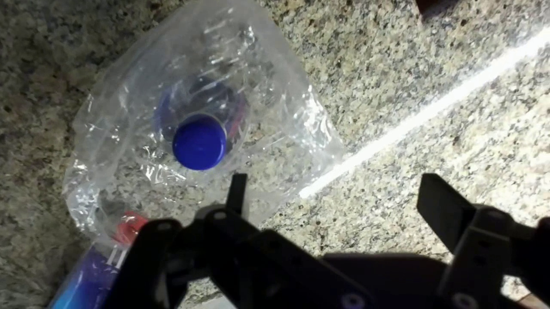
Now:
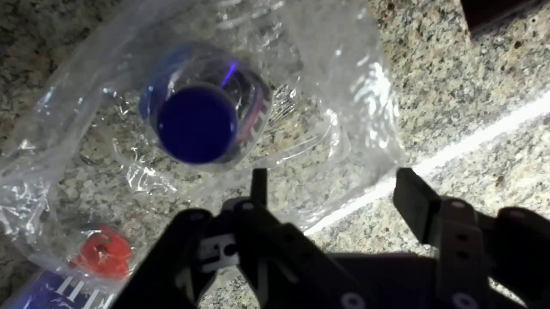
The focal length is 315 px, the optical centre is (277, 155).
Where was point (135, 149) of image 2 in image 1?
[147, 148]
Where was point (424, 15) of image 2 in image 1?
[379, 6]
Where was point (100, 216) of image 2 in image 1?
[124, 203]
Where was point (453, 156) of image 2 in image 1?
[415, 124]
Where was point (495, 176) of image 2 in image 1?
[451, 136]
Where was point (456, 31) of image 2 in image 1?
[409, 17]
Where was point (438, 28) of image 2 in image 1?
[393, 16]
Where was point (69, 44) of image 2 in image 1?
[80, 67]
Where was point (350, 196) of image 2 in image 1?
[329, 166]
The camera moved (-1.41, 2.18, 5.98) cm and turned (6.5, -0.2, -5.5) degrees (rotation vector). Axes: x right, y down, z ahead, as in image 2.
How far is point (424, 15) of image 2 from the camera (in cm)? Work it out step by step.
In image 1: (379, 6)
Lens distortion: small
With the camera's turn undone = (379, 6) rotated by (-6.5, 0.2, 5.5) degrees = (387, 57)
Parallax in y = 57 - 15 = 42 px
Pixels from centre = 57 - 155 = -98 px
Depth = (focal length × move down - pixels from centre × move ahead) / parallax = (315 × 2.18 - (-98) × 5.98) / 42 = (686.7 - (-586.04)) / 42 = 1272.74 / 42 = 30.3 cm
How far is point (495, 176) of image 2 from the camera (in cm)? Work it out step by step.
In image 1: (451, 136)
Lens distortion: small
With the camera's turn undone = (451, 136) rotated by (-6.5, 0.2, 5.5) degrees = (452, 189)
Parallax in x = 452 - 495 = -43 px
Pixels from centre = 452 - 277 = 175 px
Depth = (focal length × move right - pixels from centre × move ahead) / parallax = (315 × (-1.41) - 175 × 5.98) / (-43) = (-444.15 - 1046.5) / (-43) = -1490.65 / (-43) = 34.7 cm
